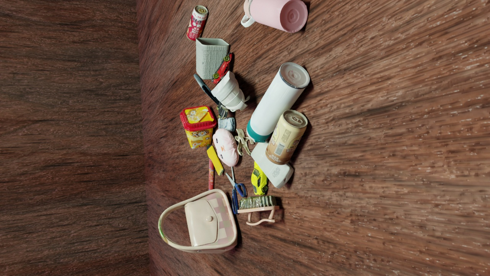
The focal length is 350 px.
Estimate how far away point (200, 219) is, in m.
1.036
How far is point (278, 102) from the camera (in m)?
0.752
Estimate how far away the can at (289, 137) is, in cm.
74.9
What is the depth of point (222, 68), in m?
1.056
